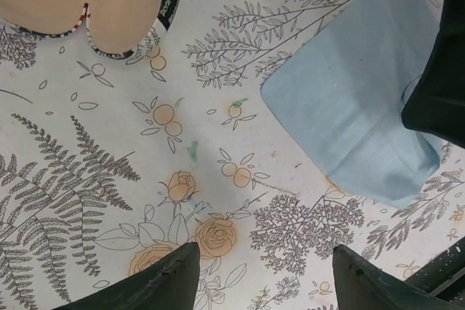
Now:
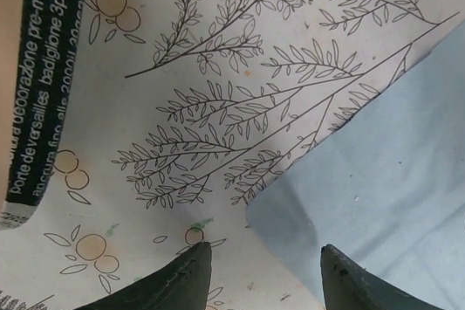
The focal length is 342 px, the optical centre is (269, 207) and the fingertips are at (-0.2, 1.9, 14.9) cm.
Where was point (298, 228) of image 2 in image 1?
[297, 106]
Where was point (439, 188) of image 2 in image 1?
[390, 78]
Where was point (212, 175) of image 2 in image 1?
[247, 66]
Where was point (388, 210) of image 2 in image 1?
[357, 94]
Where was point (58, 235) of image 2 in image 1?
[142, 103]
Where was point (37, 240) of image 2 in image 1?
[127, 106]
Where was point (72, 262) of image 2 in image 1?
[150, 125]
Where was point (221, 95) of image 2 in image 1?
[253, 11]
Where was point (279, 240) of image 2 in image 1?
[285, 115]
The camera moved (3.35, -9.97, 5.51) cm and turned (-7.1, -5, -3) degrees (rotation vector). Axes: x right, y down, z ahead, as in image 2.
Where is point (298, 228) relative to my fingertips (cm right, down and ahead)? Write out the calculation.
Match in image 1: (297, 106)
Lens distortion: small
With the camera's turn undone = (297, 106) rotated by (7.1, 5, 3) degrees = (336, 59)
Disparity in y = 59 - 228 = -169 px
Pixels from centre = 59 - 207 = -148 px
Depth = (focal length * move down - pixels from centre * move ahead) / disparity = (342 * (-9.97) - (-148) * 5.51) / (-169) = (-3409.74 - (-815.48)) / (-169) = -2594.26 / (-169) = 15.4 cm
Right of the camera = (x - centre x) * depth / focal length = (298 - 269) * 15.4 / 342 = 1.3 cm
Down from the camera = (y - centre y) * depth / focal length = (228 - 207) * 15.4 / 342 = 0.9 cm
From the fingertips = (right, down, depth) - fingertips = (1.3, 0.9, 15.4) - (-0.2, 1.9, 14.9) = (1.5, -1.0, 0.5) cm
Is that point where the fingertips would close? maybe
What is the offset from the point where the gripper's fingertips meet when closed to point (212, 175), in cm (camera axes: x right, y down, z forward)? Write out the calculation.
Match in image 1: (247, 66)
Lens distortion: small
With the camera's turn undone = (247, 66) rotated by (7.1, 5, 3) degrees = (285, 13)
Disparity in y = 13 - 175 = -162 px
Pixels from centre = 13 - 207 = -194 px
Depth = (focal length * move down - pixels from centre * move ahead) / disparity = (342 * (-9.97) - (-194) * 5.51) / (-162) = (-3409.74 - (-1068.94)) / (-162) = -2340.8 / (-162) = 14.4 cm
Right of the camera = (x - centre x) * depth / focal length = (212 - 269) * 14.4 / 342 = -2.4 cm
Down from the camera = (y - centre y) * depth / focal length = (175 - 207) * 14.4 / 342 = -1.3 cm
From the fingertips = (right, down, depth) - fingertips = (-2.4, -1.3, 14.4) - (-0.2, 1.9, 14.9) = (-2.2, -3.2, -0.5) cm
Is that point where the fingertips would close? no
